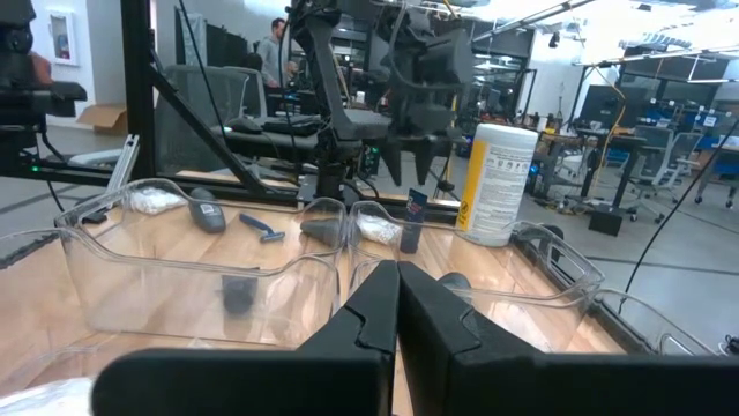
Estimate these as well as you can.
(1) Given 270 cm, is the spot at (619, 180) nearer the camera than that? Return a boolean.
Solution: False
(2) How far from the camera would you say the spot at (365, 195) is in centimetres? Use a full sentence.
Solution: The camera is separated from the spot at (365, 195) by 82 cm.
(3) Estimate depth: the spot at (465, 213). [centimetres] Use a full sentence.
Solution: In camera coordinates, the spot at (465, 213) has a depth of 71 cm.
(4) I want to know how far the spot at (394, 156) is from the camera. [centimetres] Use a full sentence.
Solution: Seen from the camera, the spot at (394, 156) lies at a depth of 59 cm.
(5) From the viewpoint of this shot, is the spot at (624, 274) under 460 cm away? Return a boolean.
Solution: True
